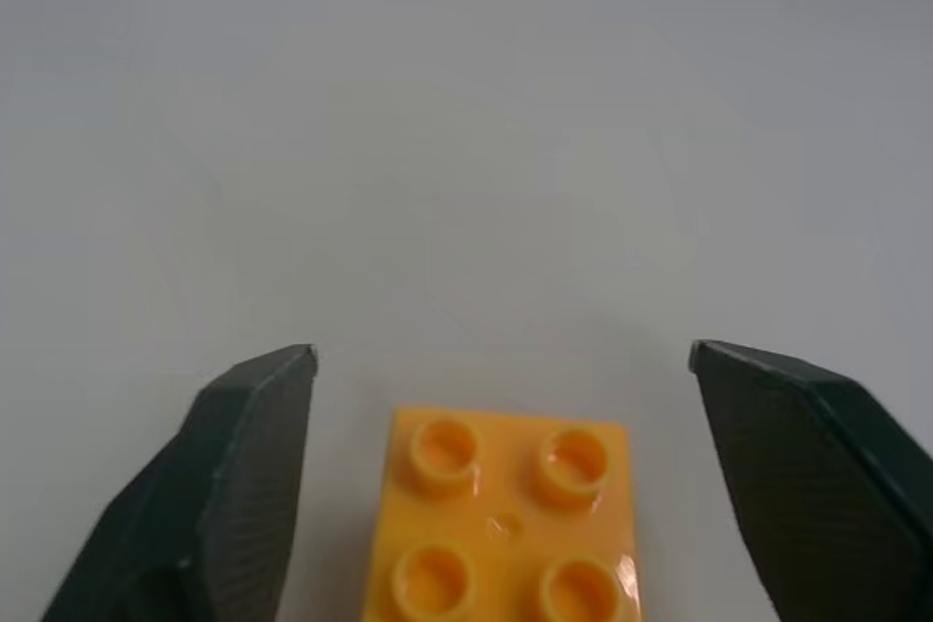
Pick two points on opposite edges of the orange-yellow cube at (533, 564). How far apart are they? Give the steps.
Physical size ≈ 3.3 cm
Opposite edges: (373, 551), (637, 573)
Size in pixels = √((637 - 373)² + (573 - 551)²) = 265 px
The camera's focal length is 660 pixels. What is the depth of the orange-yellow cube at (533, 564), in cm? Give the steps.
Distance = focal length · physical size / size in pixels = 660 · 3.3 / 265 = 8.2 cm
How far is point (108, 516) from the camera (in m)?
0.06
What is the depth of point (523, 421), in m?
0.09
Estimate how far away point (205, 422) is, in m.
0.07
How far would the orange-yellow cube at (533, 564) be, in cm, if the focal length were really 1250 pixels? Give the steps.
Distance = focal length · physical size / size in pixels = 1250 · 3.3 / 265 = 15.6 cm
